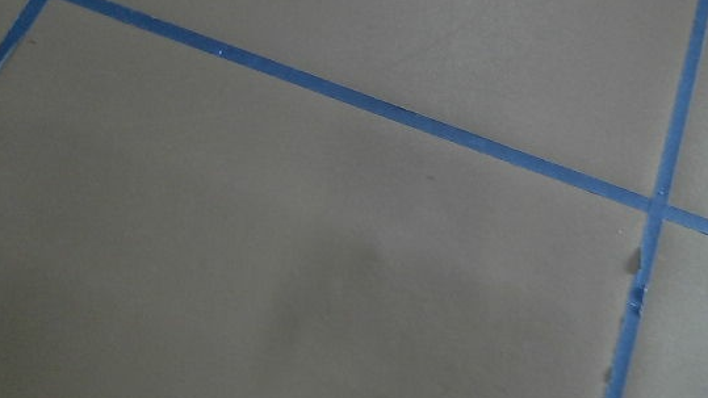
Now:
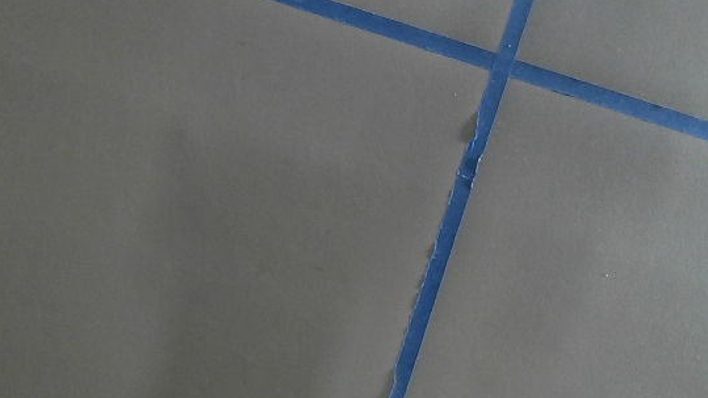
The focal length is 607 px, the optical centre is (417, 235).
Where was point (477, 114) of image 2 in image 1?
[639, 250]
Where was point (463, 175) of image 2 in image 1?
[632, 303]
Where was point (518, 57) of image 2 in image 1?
[670, 202]
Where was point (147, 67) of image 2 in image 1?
[343, 193]
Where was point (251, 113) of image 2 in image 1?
[438, 239]
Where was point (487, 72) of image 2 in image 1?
[645, 214]
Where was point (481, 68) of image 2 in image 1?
[639, 211]
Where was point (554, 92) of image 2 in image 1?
[703, 233]
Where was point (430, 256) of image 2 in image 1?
[607, 380]
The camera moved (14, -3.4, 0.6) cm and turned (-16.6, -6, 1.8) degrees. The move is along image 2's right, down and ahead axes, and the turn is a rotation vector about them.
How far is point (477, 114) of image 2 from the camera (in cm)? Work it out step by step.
Same point in image 1: (639, 250)
Lens distortion: small
Without the rotation = (639, 250) rotated by (16.6, 6, -1.8) degrees = (722, 58)
Parallax in x = 722 - 477 = 245 px
Pixels from centre = 722 - 417 = 305 px
Depth = (focal length * move right - pixels from centre * move ahead) / parallax = (607 * 14 - 305 * 0.6) / 245 = (8498 - 183) / 245 = 8315 / 245 = 33.9 cm
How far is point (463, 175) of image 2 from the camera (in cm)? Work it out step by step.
Same point in image 1: (632, 303)
Lens distortion: small
Without the rotation = (632, 303) rotated by (16.6, 6, -1.8) degrees = (709, 116)
Parallax in x = 709 - 463 = 246 px
Pixels from centre = 709 - 417 = 292 px
Depth = (focal length * move right - pixels from centre * move ahead) / parallax = (607 * 14 - 292 * 0.6) / 246 = (8498 - 175.2) / 246 = 8322.8 / 246 = 33.8 cm
